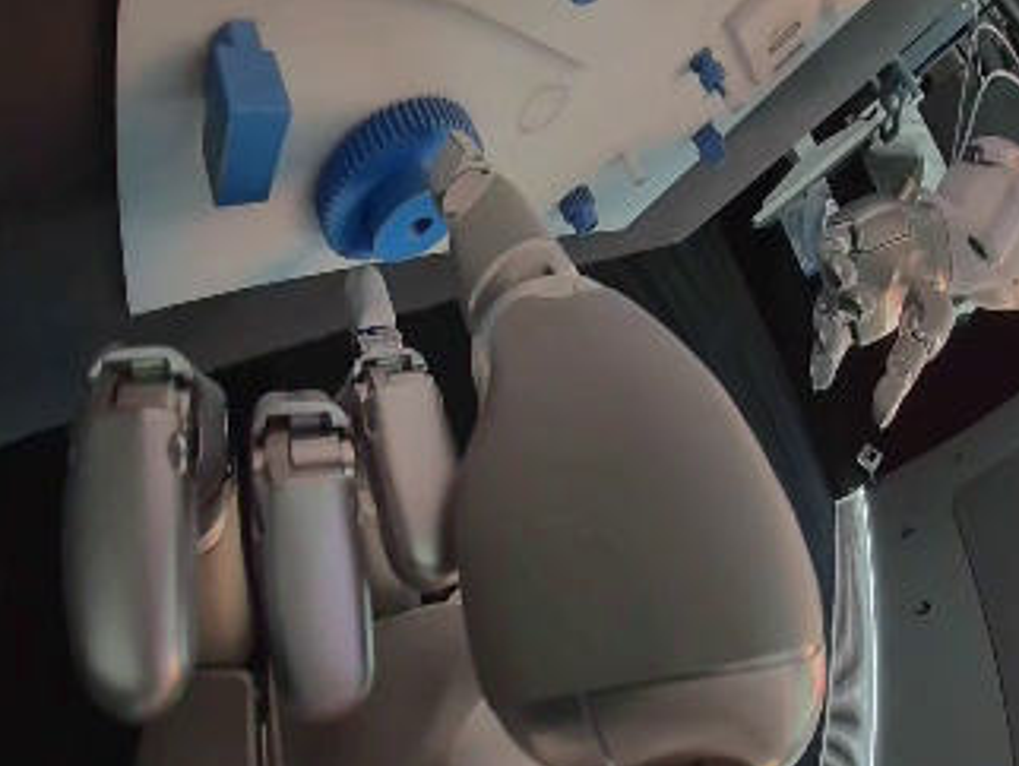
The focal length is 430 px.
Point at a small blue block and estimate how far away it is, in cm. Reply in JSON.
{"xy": [245, 109], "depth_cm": 6.2}
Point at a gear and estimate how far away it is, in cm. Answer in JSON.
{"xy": [393, 182], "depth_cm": 12.2}
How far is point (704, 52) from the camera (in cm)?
17.7
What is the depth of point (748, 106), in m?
0.28
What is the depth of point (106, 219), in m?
0.09
